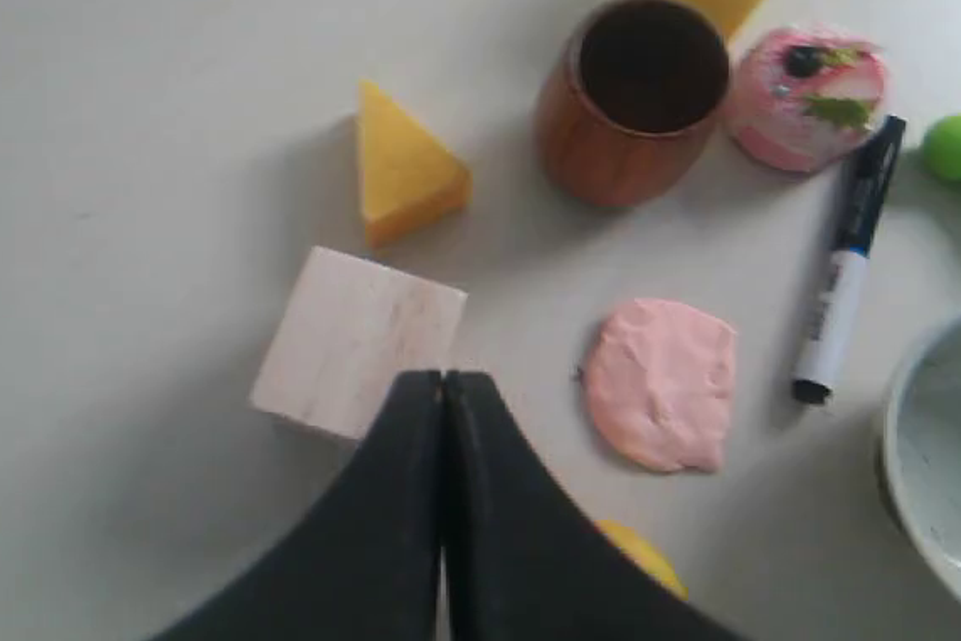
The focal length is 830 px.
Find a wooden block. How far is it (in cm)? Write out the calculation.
Position in the image: (366, 322)
Edge pixels: (332, 432), (386, 268)
Apparent size = √((386 − 332)² + (432 − 268)²) = 173 px
True size ≈ 6.1 cm
Depth = focal length × true size ÷ apparent size = 830 × 6.1 ÷ 173 = 29.3 cm
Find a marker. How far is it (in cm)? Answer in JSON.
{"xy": [828, 327], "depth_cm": 35.6}
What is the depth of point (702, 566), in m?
0.331
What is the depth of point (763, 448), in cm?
34.9
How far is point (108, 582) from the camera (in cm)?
31.8
